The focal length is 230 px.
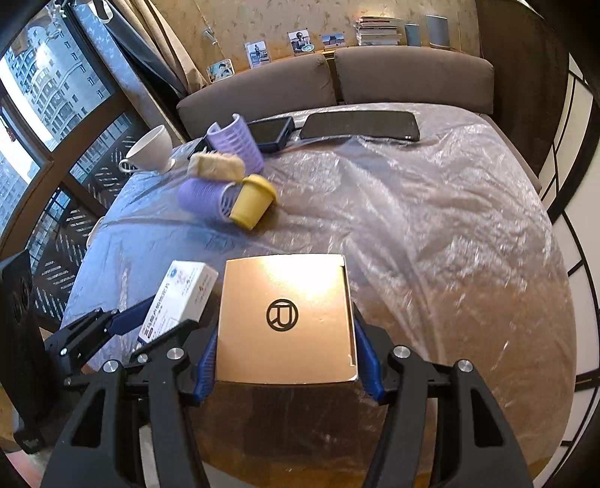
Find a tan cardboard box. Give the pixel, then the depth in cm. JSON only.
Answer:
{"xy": [287, 319], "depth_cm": 9.3}

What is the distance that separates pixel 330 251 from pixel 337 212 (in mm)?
38

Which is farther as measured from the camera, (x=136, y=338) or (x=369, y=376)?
(x=136, y=338)

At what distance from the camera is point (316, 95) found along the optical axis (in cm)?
100.3

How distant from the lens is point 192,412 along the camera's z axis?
0.14m

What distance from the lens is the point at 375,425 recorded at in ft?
0.34

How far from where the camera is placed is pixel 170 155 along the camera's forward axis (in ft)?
1.13

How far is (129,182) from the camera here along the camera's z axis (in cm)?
40.9

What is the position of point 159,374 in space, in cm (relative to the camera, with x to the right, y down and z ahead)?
(-4.3, 4.0, 6.1)

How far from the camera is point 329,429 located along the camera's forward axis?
0.362 ft

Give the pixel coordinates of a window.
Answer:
(38,113)

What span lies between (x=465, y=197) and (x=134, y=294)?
1.162 ft

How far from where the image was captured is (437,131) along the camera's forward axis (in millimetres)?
206

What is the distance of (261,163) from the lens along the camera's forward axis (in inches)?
9.80

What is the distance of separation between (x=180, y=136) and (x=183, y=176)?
1.31 meters

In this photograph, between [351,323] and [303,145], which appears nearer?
[351,323]

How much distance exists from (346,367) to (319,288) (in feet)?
0.12

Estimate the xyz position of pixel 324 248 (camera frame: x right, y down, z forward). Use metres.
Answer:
(0.027, -0.004, 0.176)

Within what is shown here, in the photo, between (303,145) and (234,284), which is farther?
(303,145)
